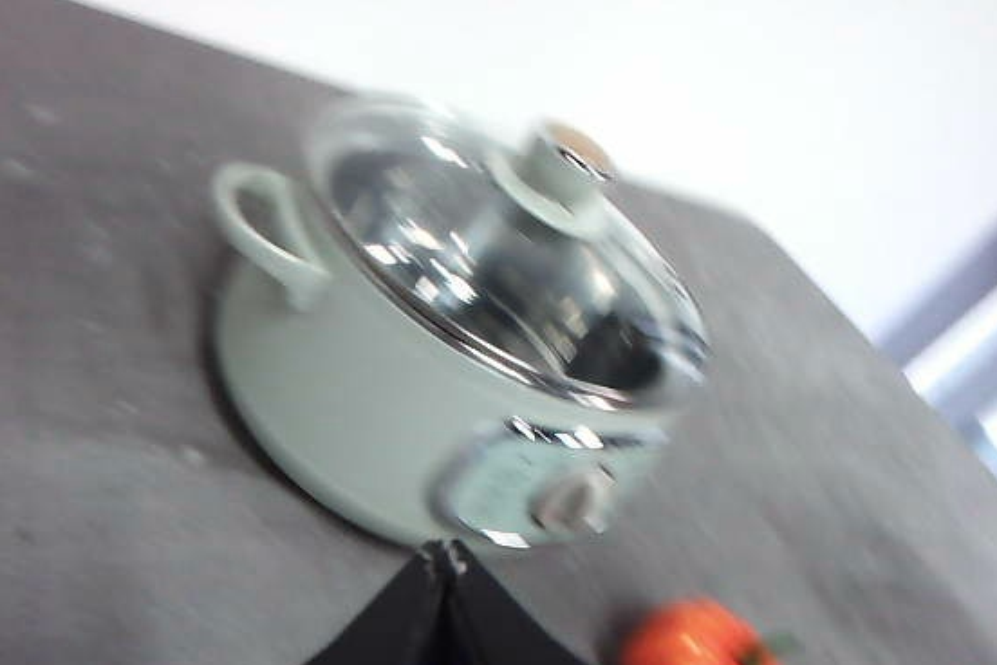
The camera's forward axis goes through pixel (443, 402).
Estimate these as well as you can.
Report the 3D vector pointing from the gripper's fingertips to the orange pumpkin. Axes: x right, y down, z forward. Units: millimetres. (124, 102, 270)
